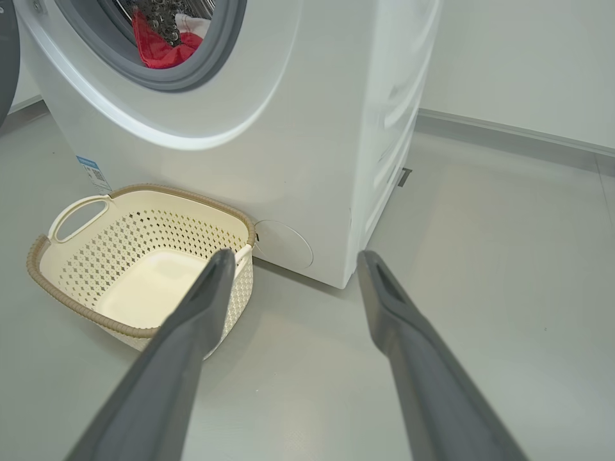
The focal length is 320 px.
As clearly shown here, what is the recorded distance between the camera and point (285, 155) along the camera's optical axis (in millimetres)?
409

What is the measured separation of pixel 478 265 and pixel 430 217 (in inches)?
6.11

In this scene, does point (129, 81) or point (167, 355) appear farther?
point (129, 81)

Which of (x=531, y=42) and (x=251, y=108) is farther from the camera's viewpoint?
(x=531, y=42)

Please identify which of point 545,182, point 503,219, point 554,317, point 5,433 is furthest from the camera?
point 545,182

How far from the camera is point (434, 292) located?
587mm

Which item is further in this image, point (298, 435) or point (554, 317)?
point (554, 317)

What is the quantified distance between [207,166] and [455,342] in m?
0.49

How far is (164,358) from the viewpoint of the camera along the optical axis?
0.07 m

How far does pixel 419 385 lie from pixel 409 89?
1.876 ft

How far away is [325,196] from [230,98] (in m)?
0.18

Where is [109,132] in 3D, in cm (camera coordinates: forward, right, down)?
(52.9, -34.7, -17.4)

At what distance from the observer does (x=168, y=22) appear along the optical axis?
20.18 inches

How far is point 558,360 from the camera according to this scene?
1.614 feet

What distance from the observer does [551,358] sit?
496 mm

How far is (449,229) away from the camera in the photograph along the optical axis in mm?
715

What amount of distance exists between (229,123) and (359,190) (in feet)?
0.66

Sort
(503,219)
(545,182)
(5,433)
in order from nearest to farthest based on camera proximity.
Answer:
(5,433)
(503,219)
(545,182)

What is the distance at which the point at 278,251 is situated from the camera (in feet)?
1.80

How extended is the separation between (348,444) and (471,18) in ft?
3.05

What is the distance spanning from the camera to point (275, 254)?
0.56 metres

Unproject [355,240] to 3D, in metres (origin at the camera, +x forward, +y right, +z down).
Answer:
(0.499, 0.073, 0.015)

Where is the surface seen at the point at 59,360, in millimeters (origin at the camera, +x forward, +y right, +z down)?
(459, -407, 213)
